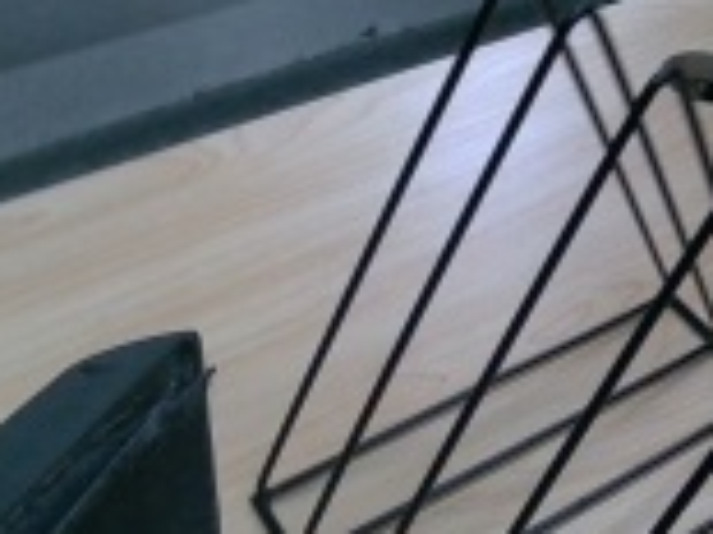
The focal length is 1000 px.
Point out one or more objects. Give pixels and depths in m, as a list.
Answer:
- rack (623, 439): 0.361 m

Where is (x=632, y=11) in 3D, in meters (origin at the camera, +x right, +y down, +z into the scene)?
(0.163, -0.150, 0.576)

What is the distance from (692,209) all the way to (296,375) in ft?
0.661

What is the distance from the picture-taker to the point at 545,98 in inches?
20.30

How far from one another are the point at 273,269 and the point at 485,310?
0.092m

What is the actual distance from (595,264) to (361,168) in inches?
4.83

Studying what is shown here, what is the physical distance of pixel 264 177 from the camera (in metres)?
0.478

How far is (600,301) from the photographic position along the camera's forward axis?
41.3 cm

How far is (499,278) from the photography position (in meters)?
0.425

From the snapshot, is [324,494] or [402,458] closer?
[324,494]

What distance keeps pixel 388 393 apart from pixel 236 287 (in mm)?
85

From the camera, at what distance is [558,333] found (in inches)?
15.81

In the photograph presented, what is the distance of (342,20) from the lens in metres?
1.661

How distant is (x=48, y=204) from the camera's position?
1.538 ft

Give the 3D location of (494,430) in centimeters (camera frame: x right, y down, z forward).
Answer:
(5.3, 6.1, 36.8)

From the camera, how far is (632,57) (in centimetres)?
54.1
